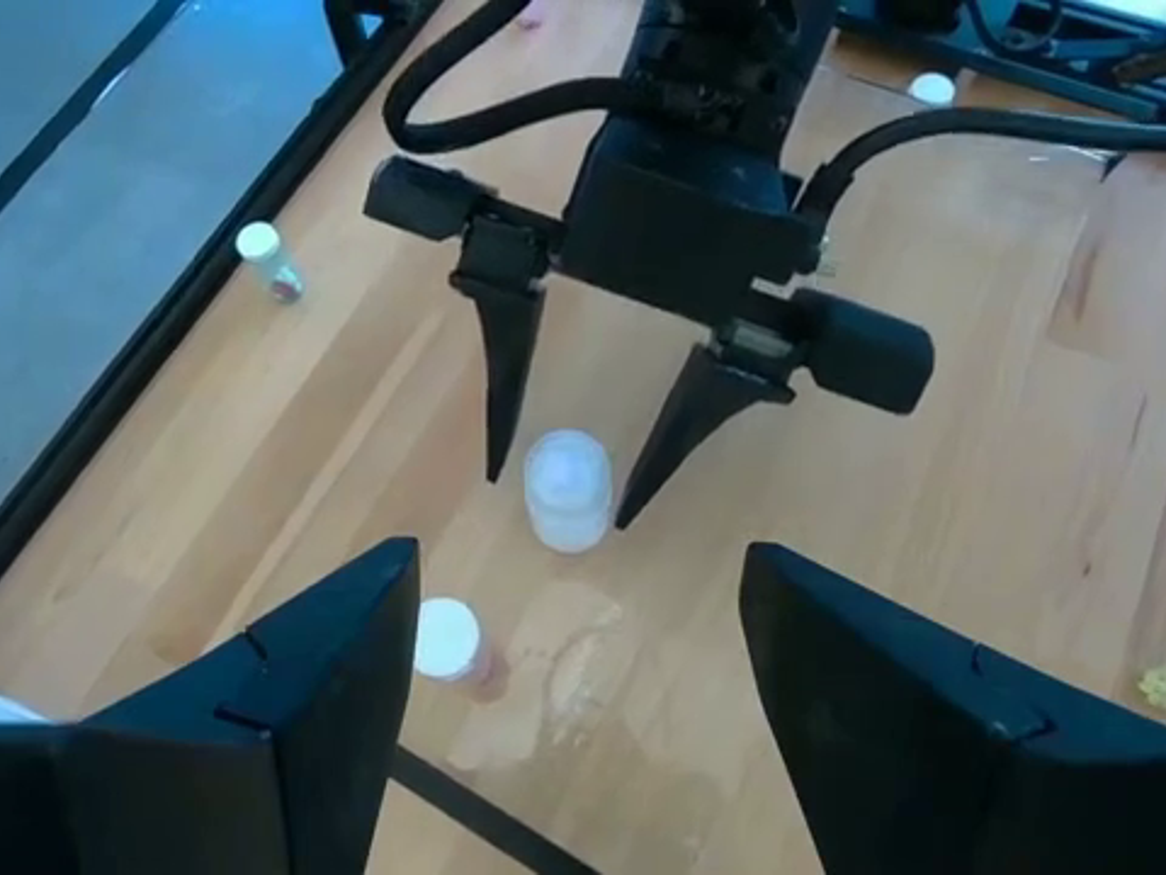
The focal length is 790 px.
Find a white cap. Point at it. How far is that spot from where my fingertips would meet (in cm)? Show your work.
Where the fingertips would meet: at (586, 582), depth ≈ 11.0 cm
White cap: at (448, 645), depth ≈ 26.3 cm
Ahead = object depth - fingertip depth = 26.3 - 11.0 = 15.3 cm
Right of the fingertips ≈ -3.2 cm
Down from the fingertips ≈ 4.8 cm
Total distance = √(ahead² + right² + down²) = √(15.3² + (-3.2)² + 4.8²) = 16.4 cm
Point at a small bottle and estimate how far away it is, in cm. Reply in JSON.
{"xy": [258, 244], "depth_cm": 51.3}
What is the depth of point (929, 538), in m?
0.324
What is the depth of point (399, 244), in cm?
57.7
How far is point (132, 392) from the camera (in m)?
0.541
